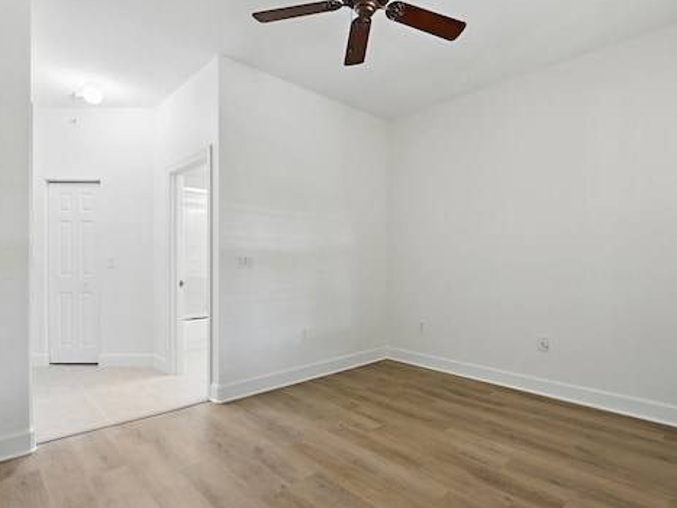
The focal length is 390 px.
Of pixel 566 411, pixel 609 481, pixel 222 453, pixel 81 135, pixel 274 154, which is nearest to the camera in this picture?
pixel 609 481

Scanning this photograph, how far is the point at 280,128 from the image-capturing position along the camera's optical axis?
12.2ft

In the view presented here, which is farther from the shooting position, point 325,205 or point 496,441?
point 325,205

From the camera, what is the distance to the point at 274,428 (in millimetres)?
2718

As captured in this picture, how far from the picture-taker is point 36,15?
2.84 meters

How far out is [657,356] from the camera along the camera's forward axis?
268 centimetres

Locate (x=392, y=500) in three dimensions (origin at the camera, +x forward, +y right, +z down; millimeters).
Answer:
(1870, 269, 1211)

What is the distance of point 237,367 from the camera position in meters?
3.32

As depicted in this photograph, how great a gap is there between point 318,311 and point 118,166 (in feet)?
9.19

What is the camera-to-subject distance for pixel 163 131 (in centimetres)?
431

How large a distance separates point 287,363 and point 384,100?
2.88 metres

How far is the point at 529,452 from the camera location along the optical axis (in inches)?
90.1

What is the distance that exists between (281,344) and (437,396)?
1472 mm

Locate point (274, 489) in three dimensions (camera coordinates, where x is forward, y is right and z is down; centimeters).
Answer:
(199, -32, 121)

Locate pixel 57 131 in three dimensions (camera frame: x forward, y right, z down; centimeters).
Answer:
(453, -307, -134)

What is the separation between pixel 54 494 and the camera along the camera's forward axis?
6.62 feet

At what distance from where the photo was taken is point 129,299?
4498mm

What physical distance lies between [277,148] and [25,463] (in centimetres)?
285

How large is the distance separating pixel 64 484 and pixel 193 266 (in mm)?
4589

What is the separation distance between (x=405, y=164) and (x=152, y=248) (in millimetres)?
3035

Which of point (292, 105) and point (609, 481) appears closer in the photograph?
point (609, 481)

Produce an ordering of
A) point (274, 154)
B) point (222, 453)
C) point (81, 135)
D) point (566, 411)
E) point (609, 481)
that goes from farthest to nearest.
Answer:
point (81, 135), point (274, 154), point (566, 411), point (222, 453), point (609, 481)

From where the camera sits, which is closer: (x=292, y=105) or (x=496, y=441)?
(x=496, y=441)
